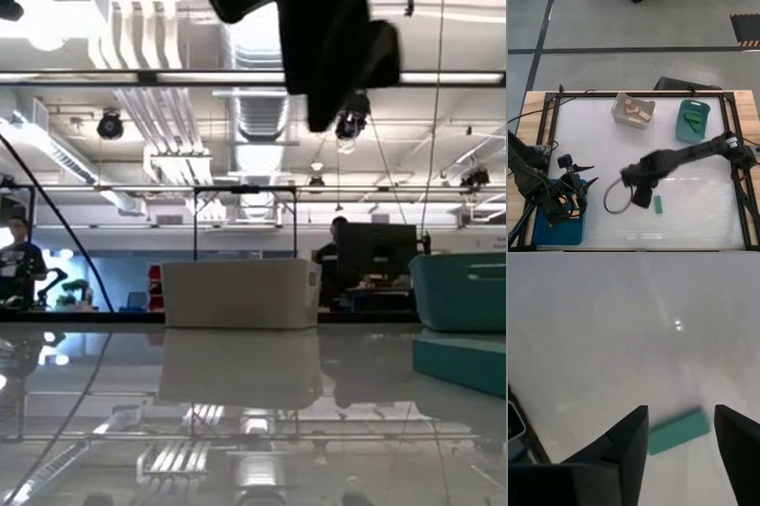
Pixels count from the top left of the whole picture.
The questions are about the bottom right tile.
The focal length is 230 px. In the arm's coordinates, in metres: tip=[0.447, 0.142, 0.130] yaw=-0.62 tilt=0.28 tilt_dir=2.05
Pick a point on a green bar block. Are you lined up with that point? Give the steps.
Green bar block: pixel (679, 431)
Going straight down, the gripper lands at: (709, 368)
Offset right in the image ≈ -0.026 m
Offset up in the image ≈ -0.067 m
Image right, in the arm's axes = (cos(yaw), sin(yaw)) = (cos(-0.62), sin(-0.62)) = (0.814, -0.581)
Image up, in the arm's axes = (-sin(yaw), cos(yaw)) = (0.581, 0.814)
Move = offset right × image right + offset up × image up = -0.026 × (0.814, -0.581) + (-0.067) × (0.581, 0.814) = (-0.060, -0.039) m
Goal = tip + move = (0.447, 0.142) + (-0.060, -0.039) = (0.387, 0.103) m
Distance to move = √((-0.060)² + (-0.039)²) = 0.072 m
Lined up (within 0.02 m)? 0.072 ≥ 0.02, so no
